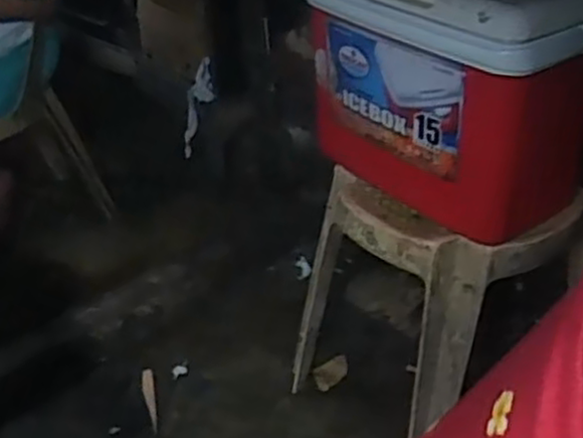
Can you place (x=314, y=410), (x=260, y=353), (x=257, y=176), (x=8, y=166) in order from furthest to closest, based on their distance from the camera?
1. (x=257, y=176)
2. (x=8, y=166)
3. (x=260, y=353)
4. (x=314, y=410)

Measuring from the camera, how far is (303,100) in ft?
6.000

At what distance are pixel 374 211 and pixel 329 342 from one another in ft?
1.306

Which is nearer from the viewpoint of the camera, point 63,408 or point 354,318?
point 63,408

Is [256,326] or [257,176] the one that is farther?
[257,176]

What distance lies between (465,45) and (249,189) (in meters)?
1.328

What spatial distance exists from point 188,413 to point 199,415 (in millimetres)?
24

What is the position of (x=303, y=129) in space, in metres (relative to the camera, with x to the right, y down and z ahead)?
(0.029, -0.224, 1.825)

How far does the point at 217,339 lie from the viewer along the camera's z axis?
1407 mm

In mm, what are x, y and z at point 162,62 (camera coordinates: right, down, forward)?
(-358, -432, 2023)

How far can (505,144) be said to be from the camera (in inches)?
42.16

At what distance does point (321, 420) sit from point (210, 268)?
397 mm

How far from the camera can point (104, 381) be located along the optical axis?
1.329m

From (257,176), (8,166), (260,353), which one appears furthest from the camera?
(257,176)

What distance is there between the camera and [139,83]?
2078 mm

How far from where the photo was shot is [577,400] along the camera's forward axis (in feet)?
0.602

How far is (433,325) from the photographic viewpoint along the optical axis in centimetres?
102.4

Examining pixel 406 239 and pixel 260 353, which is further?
pixel 260 353

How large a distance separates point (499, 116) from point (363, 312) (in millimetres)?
563

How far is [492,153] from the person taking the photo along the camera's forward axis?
108.7 centimetres

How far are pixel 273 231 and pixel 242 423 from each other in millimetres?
490

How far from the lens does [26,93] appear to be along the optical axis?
1652mm

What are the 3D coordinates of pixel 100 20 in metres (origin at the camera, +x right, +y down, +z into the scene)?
(-0.533, -0.552, 2.030)
